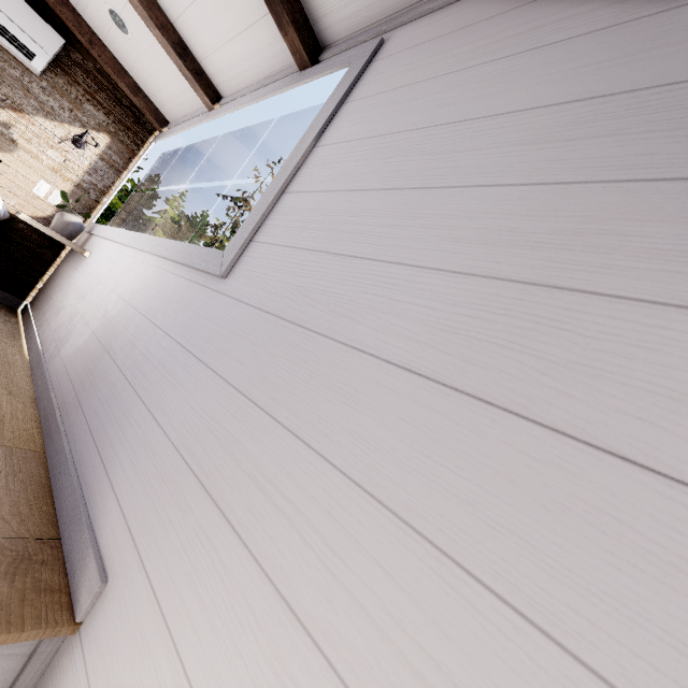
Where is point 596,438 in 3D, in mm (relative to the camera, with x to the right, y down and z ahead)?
(323, 121, 441)

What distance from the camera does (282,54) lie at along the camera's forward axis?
188 cm

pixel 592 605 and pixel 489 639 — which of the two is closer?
pixel 592 605

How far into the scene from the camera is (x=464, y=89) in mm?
939

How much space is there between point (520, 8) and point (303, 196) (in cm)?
80

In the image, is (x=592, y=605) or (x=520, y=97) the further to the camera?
(x=520, y=97)

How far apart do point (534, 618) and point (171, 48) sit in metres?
3.17

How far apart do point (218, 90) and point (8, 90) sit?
1.78m

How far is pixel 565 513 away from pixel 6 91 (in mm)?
4316

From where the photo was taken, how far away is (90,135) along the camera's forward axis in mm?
2904

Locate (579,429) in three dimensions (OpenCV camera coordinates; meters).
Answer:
(0.31, 0.11, 0.45)

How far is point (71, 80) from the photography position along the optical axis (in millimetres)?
2934

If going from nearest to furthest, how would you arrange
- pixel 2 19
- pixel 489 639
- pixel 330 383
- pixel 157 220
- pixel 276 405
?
1. pixel 489 639
2. pixel 330 383
3. pixel 276 405
4. pixel 2 19
5. pixel 157 220

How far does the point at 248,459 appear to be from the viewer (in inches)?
29.8

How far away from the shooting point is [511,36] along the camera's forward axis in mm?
935

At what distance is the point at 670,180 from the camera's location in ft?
1.76

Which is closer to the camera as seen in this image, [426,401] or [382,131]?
[426,401]

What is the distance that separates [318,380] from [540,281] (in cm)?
46

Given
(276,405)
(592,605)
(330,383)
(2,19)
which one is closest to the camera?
(592,605)

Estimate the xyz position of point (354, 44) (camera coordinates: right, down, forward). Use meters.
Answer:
(0.05, -1.34, 1.54)

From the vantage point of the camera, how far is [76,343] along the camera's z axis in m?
1.82

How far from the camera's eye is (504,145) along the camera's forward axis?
0.76m

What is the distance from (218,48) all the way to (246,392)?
7.82 feet
